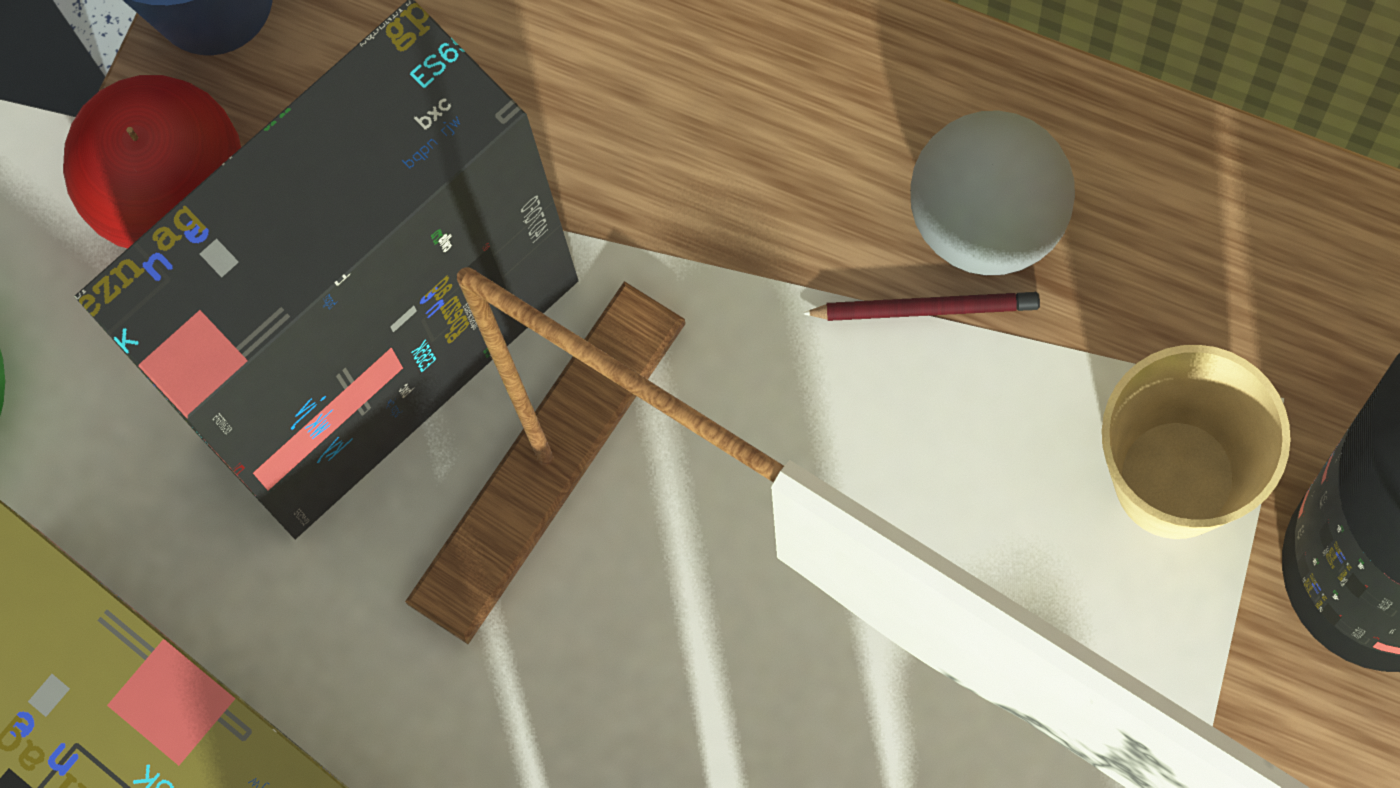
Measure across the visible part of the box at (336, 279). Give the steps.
Actual size ≈ 15.9 cm
Edges: (183, 418), (523, 112)
Size in the image = √((523 - 183)² + (418 - 112)²) = 457 px
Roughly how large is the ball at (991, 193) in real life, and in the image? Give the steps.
Actual size ≈ 6.6 cm
Edges: (910, 193), (1074, 193)
Size in the image = 1074 - 910 = 164 px
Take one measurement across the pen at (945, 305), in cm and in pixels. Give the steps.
Actual size ≈ 9.6 cm
Edges: (804, 313), (1039, 300)
Size in the image = √((1039 - 804)² + (313 - 300)²) = 235 px
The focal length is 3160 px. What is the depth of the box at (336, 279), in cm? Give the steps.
Distance = focal length × actual size / size in the image = 3160 × 15.9 / 457 = 109.9 cm
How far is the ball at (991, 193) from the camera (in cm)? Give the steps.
Distance = focal length × actual size / size in the image = 3160 × 6.6 / 164 = 127.2 cm
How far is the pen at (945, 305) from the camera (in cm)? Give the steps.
Distance = focal length × actual size / size in the image = 3160 × 9.6 / 235 = 129.1 cm
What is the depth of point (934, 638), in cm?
105.5
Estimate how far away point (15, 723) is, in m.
1.20
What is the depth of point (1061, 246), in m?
1.31
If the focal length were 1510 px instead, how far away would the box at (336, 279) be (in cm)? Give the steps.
Distance = focal length × actual size / size in the image = 1510 × 15.9 / 457 = 52.5 cm
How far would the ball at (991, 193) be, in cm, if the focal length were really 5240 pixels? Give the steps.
Distance = focal length × actual size / size in the image = 5240 × 6.6 / 164 = 210.9 cm
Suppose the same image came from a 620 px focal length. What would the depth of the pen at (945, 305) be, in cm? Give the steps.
Distance = focal length × actual size / size in the image = 620 × 9.6 / 235 = 25.3 cm
